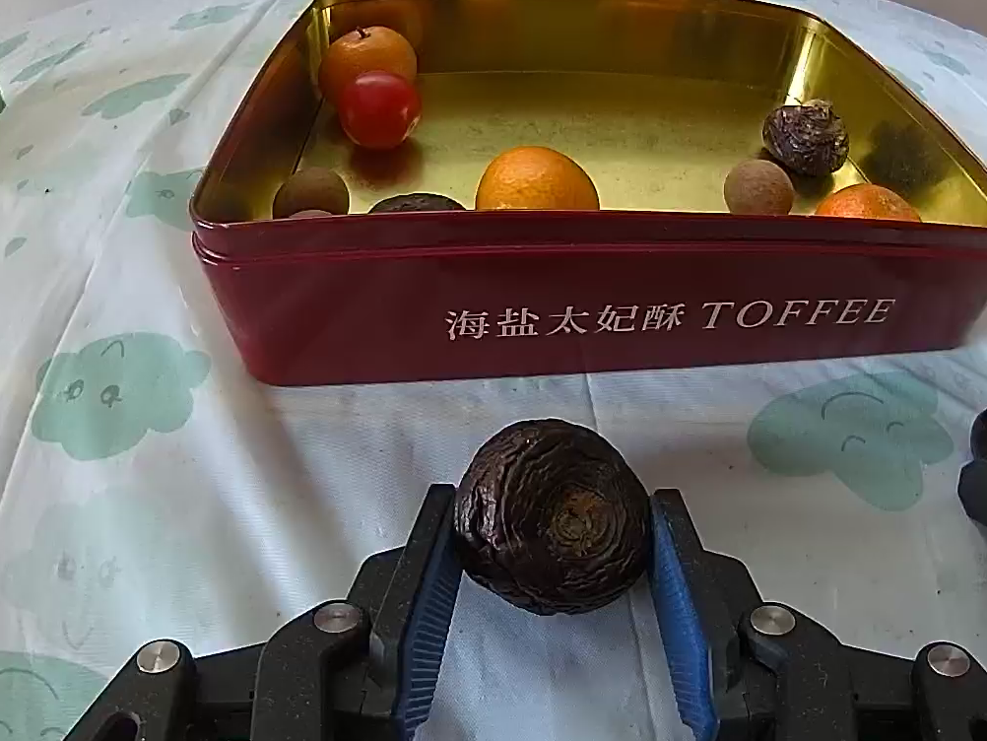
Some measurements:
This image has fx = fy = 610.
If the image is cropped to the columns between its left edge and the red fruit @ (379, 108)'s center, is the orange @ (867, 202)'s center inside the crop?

no

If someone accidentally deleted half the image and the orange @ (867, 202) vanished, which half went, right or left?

right

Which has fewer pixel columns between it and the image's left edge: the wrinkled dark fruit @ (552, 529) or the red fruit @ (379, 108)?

the red fruit

